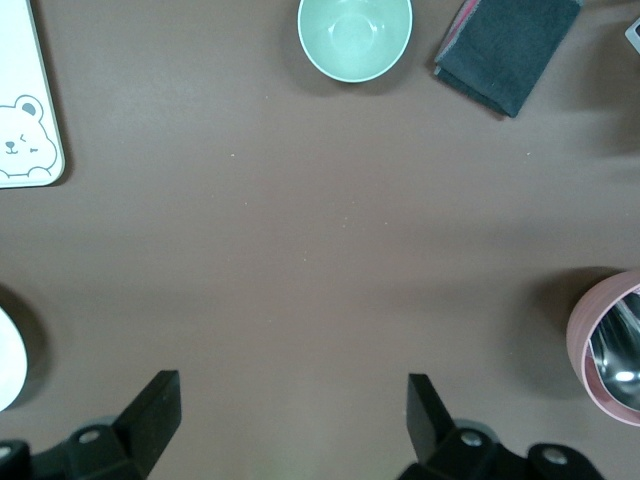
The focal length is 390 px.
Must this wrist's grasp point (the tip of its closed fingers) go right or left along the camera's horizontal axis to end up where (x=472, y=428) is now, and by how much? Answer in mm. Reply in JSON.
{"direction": "right", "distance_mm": 53}

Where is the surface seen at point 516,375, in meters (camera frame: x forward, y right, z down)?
(0.549, 0.277, 0.191)

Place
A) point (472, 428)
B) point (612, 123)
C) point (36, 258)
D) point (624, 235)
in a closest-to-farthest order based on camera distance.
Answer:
1. point (472, 428)
2. point (612, 123)
3. point (624, 235)
4. point (36, 258)

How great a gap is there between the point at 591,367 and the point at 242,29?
1.910 feet

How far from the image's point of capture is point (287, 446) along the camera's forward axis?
588 mm

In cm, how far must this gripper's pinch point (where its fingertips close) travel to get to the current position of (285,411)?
45.5

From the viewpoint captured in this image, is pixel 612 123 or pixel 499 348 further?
pixel 499 348

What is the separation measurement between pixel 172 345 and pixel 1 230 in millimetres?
278

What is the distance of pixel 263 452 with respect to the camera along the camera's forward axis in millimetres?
591

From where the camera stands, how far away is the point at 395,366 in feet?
1.807

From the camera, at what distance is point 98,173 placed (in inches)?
19.67

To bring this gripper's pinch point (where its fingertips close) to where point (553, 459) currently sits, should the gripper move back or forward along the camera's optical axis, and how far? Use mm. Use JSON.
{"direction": "back", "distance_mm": 70}

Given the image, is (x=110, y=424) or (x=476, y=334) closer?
(x=110, y=424)

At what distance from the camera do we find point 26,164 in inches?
19.53

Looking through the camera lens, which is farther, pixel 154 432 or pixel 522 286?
pixel 522 286

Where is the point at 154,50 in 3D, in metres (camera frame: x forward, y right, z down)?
(0.463, -0.203, -0.231)

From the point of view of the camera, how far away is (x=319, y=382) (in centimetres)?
56.0

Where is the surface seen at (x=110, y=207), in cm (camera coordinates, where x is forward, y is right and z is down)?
(51.0, -28.1, -4.5)

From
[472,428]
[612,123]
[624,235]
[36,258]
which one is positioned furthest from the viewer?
[36,258]

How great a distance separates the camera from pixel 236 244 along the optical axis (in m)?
0.516

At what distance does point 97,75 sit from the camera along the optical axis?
47.2cm

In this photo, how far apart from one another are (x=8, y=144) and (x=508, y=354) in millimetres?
723

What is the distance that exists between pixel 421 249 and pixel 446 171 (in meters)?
0.105

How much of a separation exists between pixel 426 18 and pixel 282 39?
17.0 centimetres

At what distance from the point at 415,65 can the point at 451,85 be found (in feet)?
0.161

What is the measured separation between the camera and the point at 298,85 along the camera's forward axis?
46.8 centimetres

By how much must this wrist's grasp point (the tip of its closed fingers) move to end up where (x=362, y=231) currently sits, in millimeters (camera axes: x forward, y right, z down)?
(343, 63, -73)
